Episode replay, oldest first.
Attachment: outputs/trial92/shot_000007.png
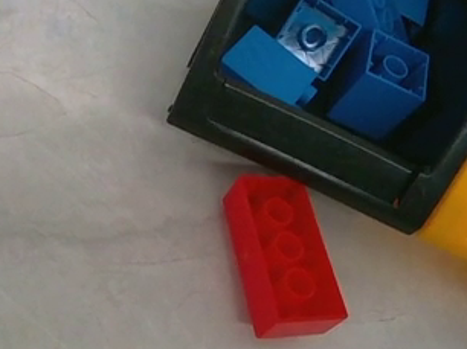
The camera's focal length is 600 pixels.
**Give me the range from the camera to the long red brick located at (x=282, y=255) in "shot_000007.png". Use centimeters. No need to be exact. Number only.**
24

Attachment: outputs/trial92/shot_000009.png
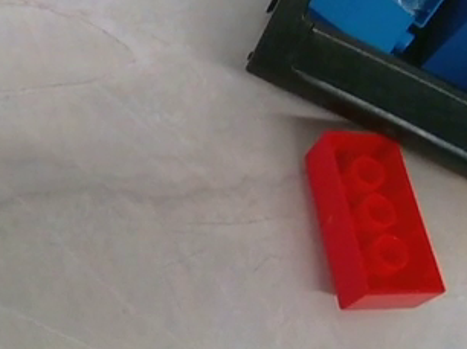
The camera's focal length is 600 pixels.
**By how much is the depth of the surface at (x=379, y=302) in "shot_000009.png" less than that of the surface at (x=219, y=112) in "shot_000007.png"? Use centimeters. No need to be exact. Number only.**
3

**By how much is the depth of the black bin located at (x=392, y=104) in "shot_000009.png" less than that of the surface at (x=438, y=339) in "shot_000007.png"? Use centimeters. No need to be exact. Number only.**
5

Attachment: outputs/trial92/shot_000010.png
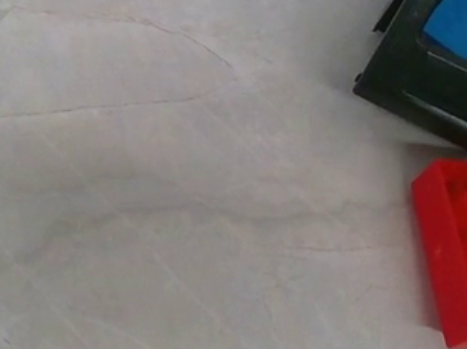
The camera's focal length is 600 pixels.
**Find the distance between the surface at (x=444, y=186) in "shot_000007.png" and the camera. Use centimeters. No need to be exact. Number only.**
26

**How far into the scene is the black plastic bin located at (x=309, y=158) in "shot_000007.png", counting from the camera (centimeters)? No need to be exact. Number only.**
26

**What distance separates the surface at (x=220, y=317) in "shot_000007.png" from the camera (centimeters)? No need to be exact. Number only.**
25

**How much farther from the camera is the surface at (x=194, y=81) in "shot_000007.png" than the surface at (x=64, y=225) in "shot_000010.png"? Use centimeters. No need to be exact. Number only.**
3

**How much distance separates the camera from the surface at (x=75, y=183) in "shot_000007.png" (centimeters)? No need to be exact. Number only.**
25

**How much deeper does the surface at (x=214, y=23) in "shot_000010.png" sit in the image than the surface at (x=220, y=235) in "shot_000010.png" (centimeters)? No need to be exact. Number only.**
4

